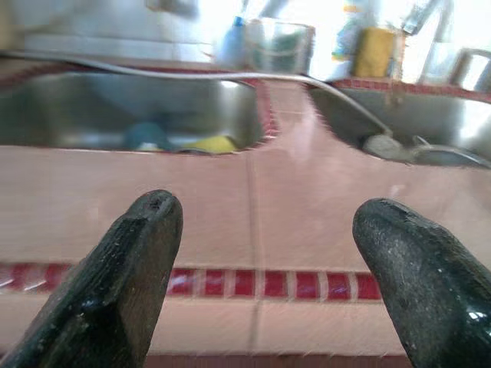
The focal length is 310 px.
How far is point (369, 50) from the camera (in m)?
0.619
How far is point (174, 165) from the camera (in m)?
0.291
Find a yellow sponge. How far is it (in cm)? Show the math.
Pixel: (219, 143)
Opposite edges: (185, 144), (234, 144)
Size in pixels = 234 - 185 = 49 px
True size: about 10.1 cm
Distance = focal length * true size / size in pixels = 310 * 10.1 / 49 = 63.9 cm
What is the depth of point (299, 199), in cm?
25.9
